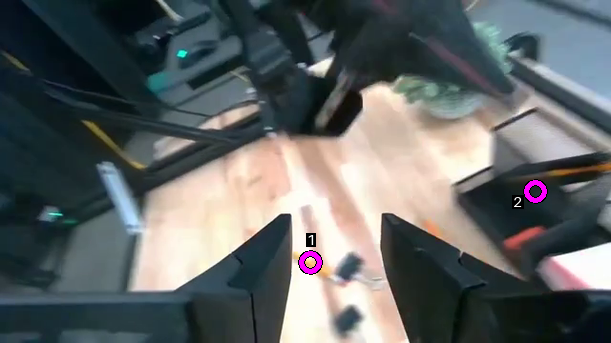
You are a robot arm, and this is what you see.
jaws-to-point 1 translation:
Left by 0.012 m; down by 0.206 m; forward by 0.253 m.
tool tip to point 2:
0.302 m.
